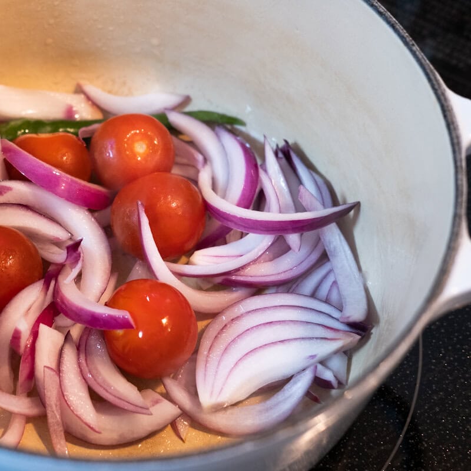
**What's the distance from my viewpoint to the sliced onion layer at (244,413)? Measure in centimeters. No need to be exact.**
Around 26 centimeters.

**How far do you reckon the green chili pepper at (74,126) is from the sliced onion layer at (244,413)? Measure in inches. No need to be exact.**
Around 5 inches.

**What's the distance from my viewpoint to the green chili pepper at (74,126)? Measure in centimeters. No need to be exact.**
Around 33 centimeters.

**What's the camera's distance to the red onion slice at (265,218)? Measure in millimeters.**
Around 289 millimeters.

